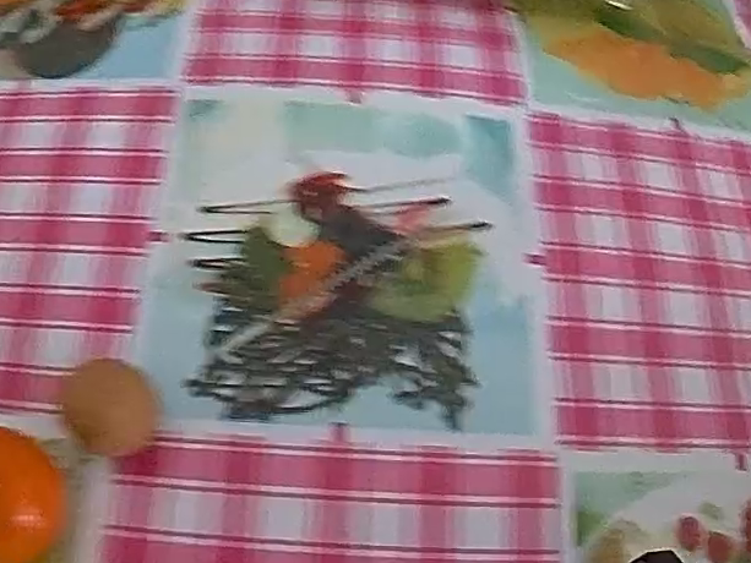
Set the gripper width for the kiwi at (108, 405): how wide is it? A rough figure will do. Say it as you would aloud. Twenty-six millimetres.
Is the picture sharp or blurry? Somewhat blurry
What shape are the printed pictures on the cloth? Roughly square
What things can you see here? A brown roundish object and part of a shiny orange one sit on a pink and white checked cloth printed with food pictures.
